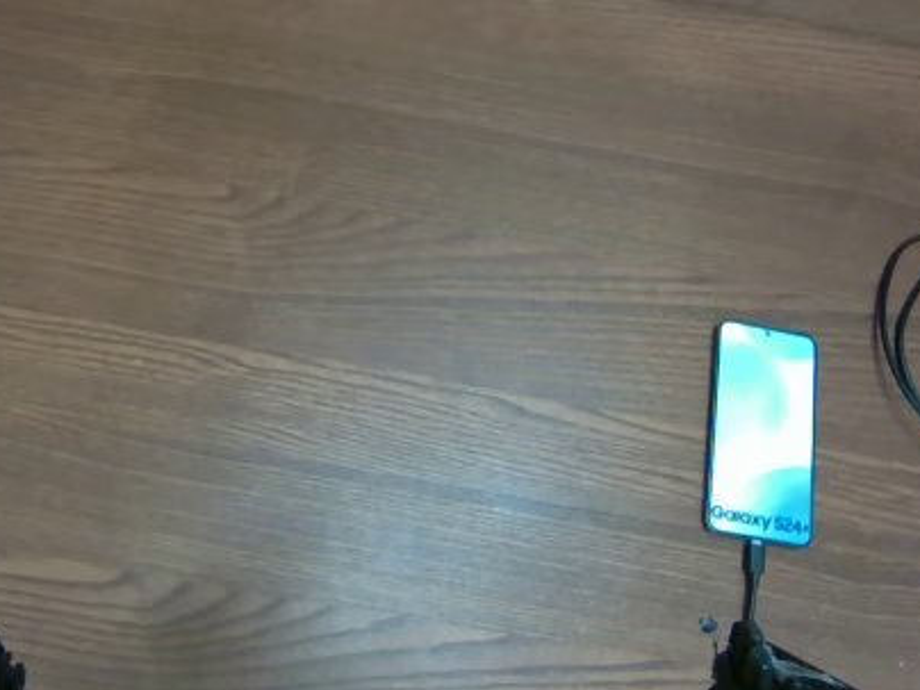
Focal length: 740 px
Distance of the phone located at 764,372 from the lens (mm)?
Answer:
540
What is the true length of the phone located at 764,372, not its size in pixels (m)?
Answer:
0.157
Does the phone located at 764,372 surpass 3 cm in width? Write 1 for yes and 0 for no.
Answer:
1
